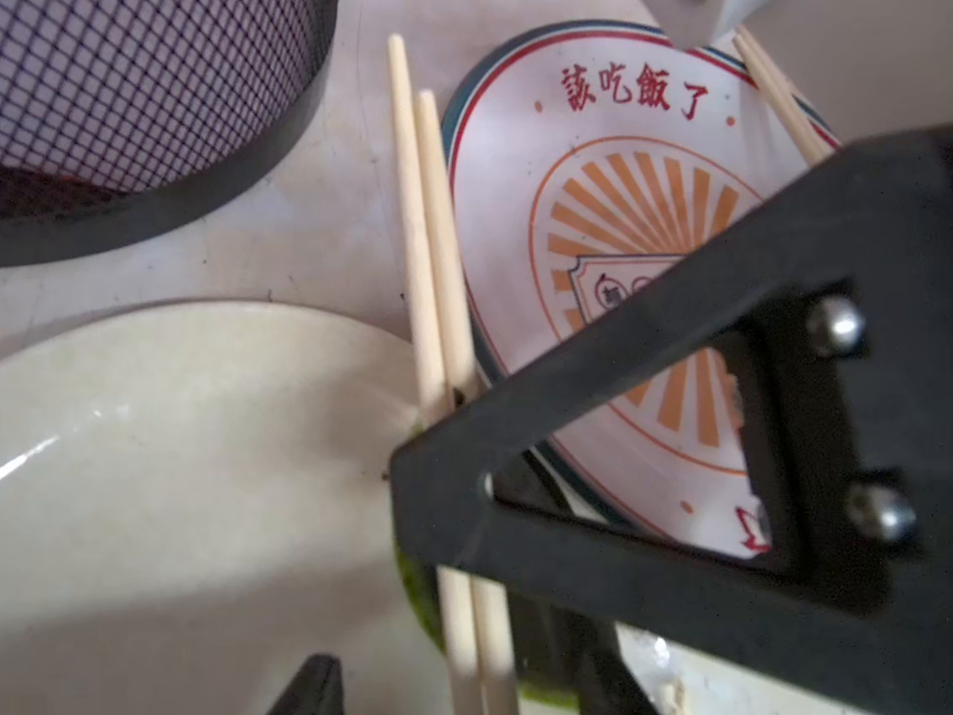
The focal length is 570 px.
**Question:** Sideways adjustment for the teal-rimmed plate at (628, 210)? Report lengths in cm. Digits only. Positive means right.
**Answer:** +6.1

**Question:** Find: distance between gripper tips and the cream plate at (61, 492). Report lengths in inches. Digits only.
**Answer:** 3.3

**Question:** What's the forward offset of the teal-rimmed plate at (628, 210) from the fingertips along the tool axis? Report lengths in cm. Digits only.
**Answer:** 14.0

